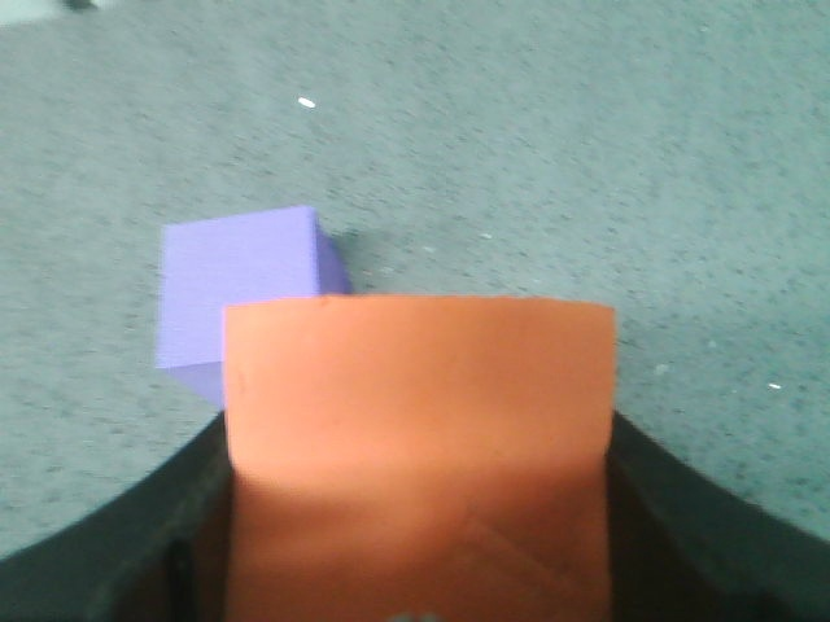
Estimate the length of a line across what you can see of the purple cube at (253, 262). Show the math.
Real span ≈ 7.8 cm
Edge pixels: (157, 349), (313, 209)
Span in pixels = √((313 − 157)² + (349 − 209)²) = 210 px
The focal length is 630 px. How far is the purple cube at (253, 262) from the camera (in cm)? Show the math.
Depth = focal length × real span ÷ span in pixels = 630 × 7.8 ÷ 210 = 23.4 cm
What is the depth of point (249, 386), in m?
0.087
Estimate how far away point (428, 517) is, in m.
0.083
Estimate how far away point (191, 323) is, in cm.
23.8
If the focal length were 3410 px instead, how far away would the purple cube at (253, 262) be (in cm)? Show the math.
Depth = focal length × real span ÷ span in pixels = 3410 × 7.8 ÷ 210 = 126.7 cm
